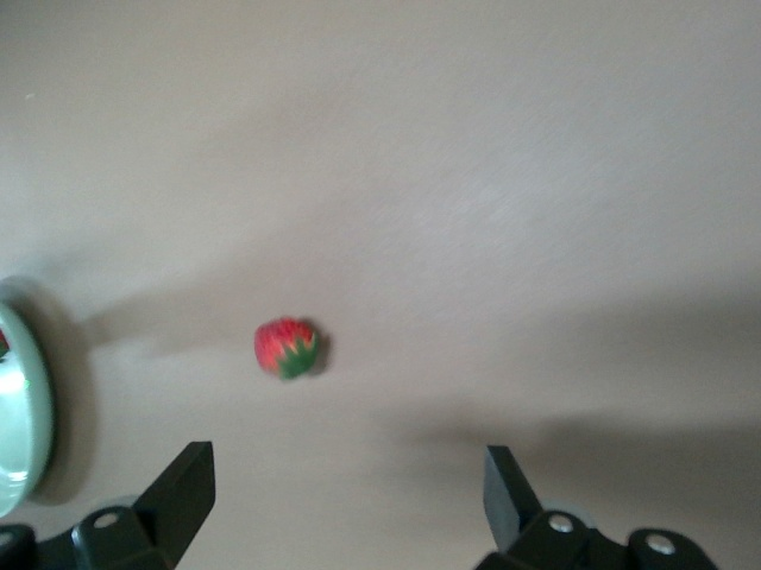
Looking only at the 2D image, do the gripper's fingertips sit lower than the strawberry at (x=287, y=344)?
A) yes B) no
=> A
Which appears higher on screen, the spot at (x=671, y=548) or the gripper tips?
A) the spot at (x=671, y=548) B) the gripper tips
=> B
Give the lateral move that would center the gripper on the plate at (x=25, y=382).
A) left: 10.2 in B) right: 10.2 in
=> A
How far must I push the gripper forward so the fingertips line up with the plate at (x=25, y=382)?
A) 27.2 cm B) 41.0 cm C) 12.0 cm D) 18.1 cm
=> D
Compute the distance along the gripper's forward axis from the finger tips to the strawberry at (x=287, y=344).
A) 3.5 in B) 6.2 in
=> A
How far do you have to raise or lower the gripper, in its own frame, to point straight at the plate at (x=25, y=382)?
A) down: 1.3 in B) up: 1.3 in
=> A
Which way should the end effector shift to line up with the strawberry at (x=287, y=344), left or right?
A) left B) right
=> A
